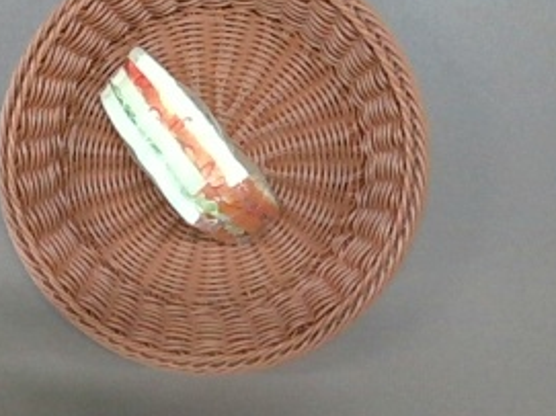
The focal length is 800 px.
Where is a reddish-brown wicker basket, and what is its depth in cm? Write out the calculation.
Location: (288, 56)
Endpoints: (60, 309), (366, 4)
Apparent span = √((366 − 60)² + (309 − 4)²) = 432 px
Actual span ≈ 29.4 cm
Distance = focal length × actual span / apparent span = 800 × 29.4 / 432 = 54.4 cm
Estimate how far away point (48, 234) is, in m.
0.575
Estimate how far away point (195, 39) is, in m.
0.568
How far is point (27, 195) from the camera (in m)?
0.563
